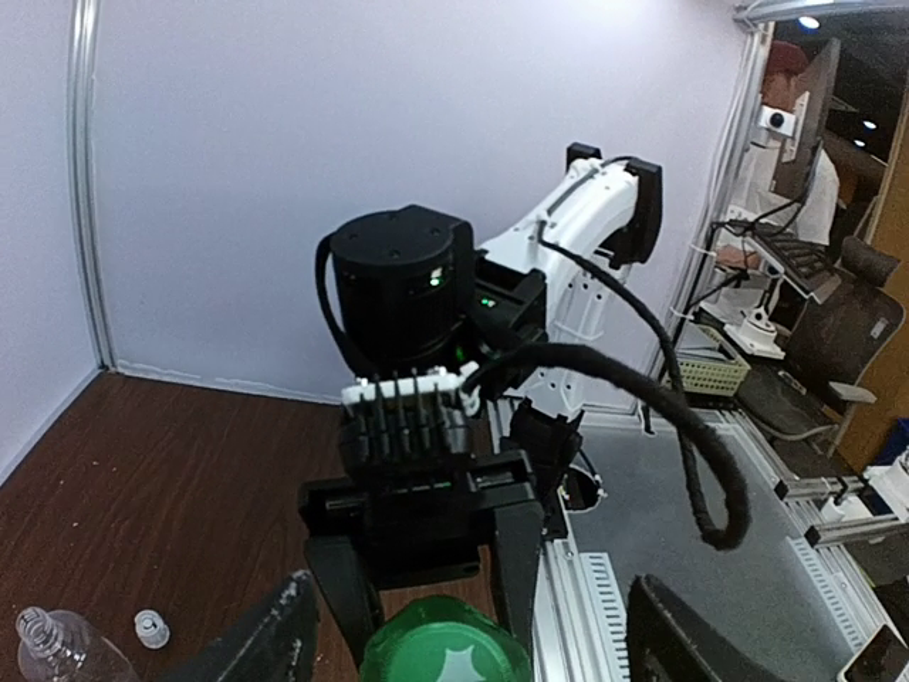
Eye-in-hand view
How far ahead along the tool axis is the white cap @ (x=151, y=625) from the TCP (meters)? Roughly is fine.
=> 0.14 meters
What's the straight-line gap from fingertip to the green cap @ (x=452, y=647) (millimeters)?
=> 12 millimeters
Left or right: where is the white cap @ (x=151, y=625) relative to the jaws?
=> left
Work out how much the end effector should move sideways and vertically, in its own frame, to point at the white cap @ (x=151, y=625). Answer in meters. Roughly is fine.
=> left: 0.31 meters, down: 0.29 meters
